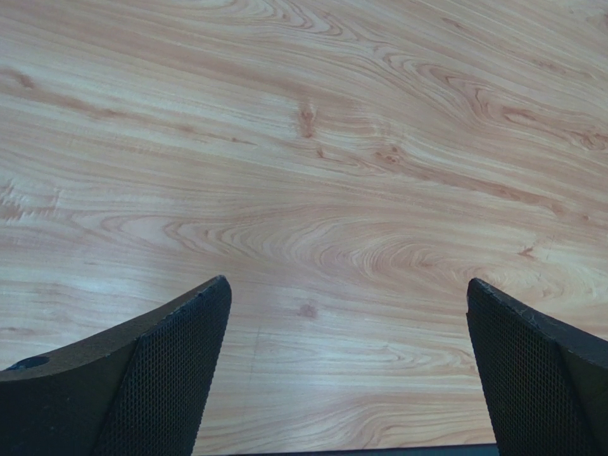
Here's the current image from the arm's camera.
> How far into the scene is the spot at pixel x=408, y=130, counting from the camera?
Close to 16.0 inches.
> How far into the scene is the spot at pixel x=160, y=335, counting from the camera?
Close to 3.8 inches.
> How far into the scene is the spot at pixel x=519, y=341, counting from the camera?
Close to 3.7 inches.
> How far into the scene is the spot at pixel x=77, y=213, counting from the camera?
Close to 12.4 inches.
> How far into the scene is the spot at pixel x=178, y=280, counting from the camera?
Close to 13.0 inches.
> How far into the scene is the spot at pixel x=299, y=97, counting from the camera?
Close to 14.8 inches.
